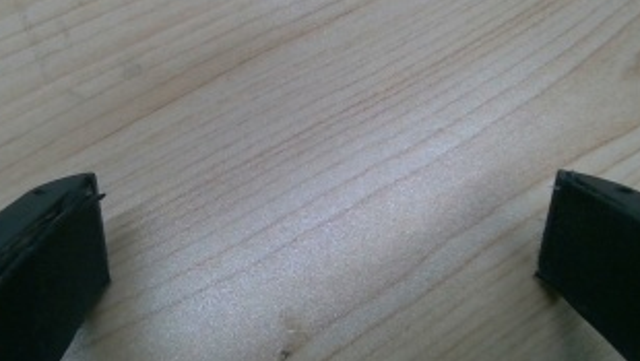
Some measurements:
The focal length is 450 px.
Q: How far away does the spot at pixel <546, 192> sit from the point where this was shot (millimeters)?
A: 110 millimeters
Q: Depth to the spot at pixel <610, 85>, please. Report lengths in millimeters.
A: 124 millimeters
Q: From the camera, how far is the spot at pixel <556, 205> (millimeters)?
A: 84 millimeters
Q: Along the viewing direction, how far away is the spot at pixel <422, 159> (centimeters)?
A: 11.1 centimeters
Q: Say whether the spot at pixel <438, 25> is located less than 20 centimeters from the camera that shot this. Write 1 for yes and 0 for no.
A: 1
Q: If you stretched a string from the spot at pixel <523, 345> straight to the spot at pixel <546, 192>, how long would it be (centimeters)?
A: 3.6 centimeters
